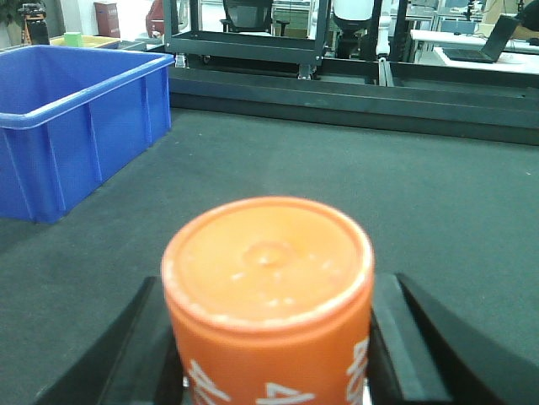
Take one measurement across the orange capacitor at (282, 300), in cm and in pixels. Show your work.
Physical size ≈ 4.1 cm
Endpoints: (165, 300), (372, 300)
Size in pixels = 372 − 165 = 207 px
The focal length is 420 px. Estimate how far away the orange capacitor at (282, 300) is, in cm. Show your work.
Depth = focal length × physical size ÷ size in pixels = 420 × 4.1 ÷ 207 = 8.3 cm
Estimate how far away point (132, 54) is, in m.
0.895
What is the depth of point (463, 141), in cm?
98.5
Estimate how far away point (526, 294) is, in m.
0.530
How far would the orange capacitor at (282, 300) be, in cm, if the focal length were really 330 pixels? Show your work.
Depth = focal length × physical size ÷ size in pixels = 330 × 4.1 ÷ 207 = 6.5 cm
